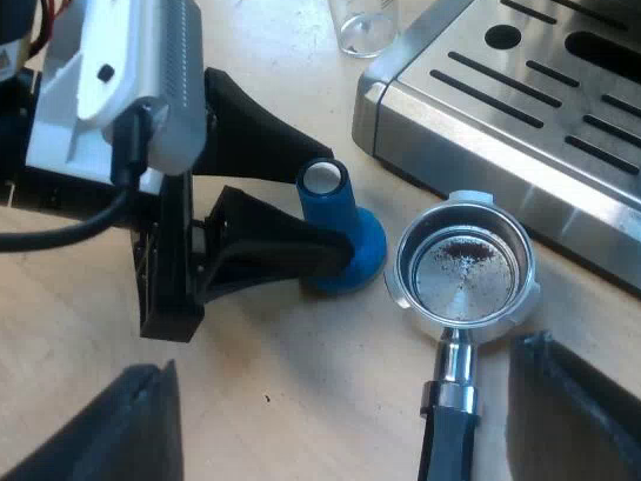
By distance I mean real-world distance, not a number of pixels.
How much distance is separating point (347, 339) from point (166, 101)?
175mm

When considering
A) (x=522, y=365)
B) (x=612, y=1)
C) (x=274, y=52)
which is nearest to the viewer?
(x=522, y=365)

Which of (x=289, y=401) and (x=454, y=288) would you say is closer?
(x=454, y=288)

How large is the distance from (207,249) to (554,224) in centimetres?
16.5

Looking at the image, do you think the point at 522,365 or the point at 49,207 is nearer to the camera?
the point at 522,365

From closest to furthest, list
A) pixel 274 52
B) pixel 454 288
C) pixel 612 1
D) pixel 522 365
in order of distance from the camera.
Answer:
pixel 522 365, pixel 454 288, pixel 612 1, pixel 274 52

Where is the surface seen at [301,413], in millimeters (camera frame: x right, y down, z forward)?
(-9, 84, 348)

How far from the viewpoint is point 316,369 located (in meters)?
0.358

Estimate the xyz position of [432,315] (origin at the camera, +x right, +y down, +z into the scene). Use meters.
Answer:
(0.046, 0.031, 0.296)

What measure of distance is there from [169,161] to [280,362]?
14.9 centimetres

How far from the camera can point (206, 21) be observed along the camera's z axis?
51.0 cm

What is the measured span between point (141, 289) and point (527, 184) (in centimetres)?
18.1

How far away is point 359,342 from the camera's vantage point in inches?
14.26

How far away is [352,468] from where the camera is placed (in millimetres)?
330

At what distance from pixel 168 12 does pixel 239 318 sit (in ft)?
0.593

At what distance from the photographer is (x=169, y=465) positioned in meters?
0.114

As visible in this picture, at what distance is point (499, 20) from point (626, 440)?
343mm

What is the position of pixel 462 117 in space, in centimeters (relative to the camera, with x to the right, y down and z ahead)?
(7.0, -6.1, 35.6)

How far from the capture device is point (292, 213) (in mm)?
410

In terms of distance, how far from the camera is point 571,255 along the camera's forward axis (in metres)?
0.371

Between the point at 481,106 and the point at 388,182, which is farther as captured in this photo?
the point at 388,182

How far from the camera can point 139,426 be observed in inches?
3.91

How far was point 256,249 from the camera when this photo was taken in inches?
11.72
